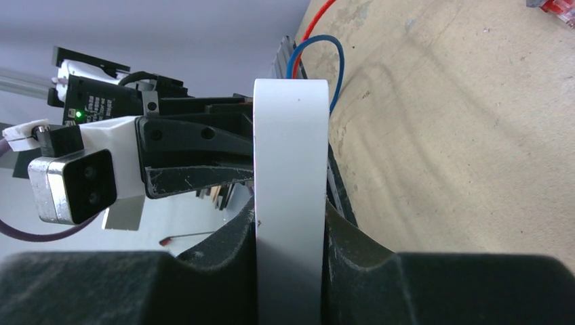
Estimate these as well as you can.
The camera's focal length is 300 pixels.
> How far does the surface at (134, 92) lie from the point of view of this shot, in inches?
10.2 inches or so.
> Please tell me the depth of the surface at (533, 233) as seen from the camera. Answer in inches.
The depth is 7.0 inches.
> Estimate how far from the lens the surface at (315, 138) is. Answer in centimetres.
It's about 9.3 centimetres away.
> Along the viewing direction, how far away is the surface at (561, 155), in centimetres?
It's roughly 17.1 centimetres from the lens.
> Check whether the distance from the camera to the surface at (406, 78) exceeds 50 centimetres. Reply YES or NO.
NO
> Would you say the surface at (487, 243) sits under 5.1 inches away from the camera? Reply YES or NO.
NO
